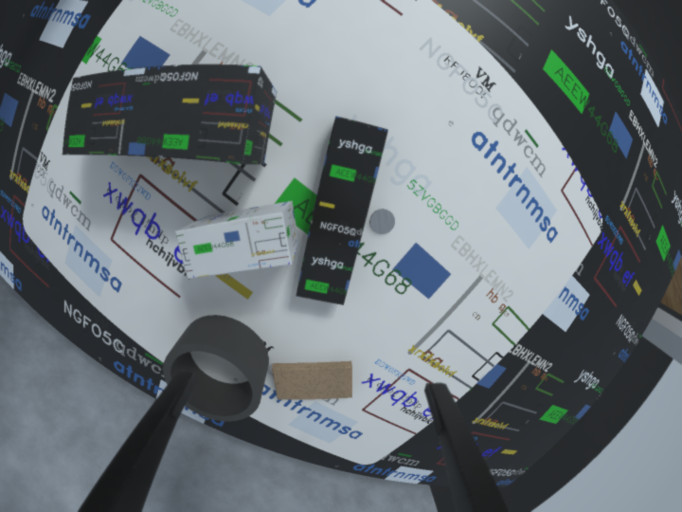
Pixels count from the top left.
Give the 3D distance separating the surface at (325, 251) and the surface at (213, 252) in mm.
About 81 mm.

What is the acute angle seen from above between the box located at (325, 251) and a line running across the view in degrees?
About 77°.

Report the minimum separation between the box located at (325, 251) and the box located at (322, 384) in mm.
About 72 mm.

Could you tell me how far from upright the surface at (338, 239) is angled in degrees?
About 90°.

